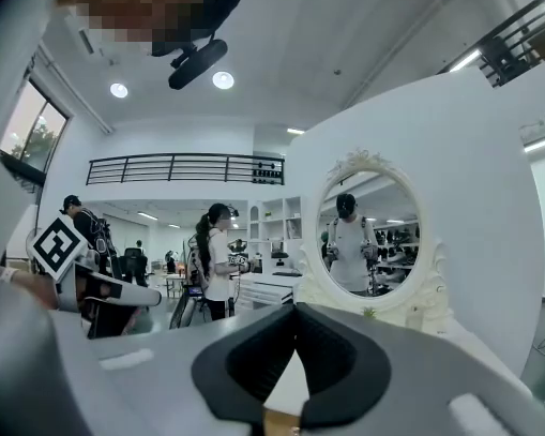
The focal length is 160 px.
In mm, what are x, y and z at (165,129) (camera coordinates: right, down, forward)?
(-3173, -2566, 4027)

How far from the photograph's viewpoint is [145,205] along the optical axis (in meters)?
4.136

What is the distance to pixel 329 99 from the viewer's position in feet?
14.703

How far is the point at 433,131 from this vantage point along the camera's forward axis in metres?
0.576

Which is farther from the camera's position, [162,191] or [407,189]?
[162,191]

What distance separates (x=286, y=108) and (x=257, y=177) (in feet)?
8.134

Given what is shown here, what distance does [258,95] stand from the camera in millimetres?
4172

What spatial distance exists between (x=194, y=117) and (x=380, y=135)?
16.501 feet

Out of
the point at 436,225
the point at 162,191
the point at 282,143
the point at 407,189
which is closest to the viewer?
the point at 436,225

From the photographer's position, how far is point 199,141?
13.795 feet

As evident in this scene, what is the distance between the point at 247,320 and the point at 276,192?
4.191 meters

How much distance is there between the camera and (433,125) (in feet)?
1.871

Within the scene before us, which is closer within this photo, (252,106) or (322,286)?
(322,286)

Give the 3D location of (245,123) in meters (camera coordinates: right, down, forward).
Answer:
(-0.848, -2.806, 4.476)

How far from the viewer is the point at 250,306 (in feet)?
6.577

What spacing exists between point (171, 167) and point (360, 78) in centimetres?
602.7

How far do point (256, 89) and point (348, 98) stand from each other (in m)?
3.026

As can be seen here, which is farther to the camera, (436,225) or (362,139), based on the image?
(362,139)

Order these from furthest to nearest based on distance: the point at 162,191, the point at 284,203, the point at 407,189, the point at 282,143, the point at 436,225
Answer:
the point at 282,143
the point at 162,191
the point at 284,203
the point at 407,189
the point at 436,225

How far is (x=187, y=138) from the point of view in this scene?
13.597ft

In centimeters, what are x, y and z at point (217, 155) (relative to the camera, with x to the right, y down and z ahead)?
(-151.6, -169.2, 424.6)

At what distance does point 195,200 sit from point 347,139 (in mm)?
3755

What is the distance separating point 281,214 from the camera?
2415mm
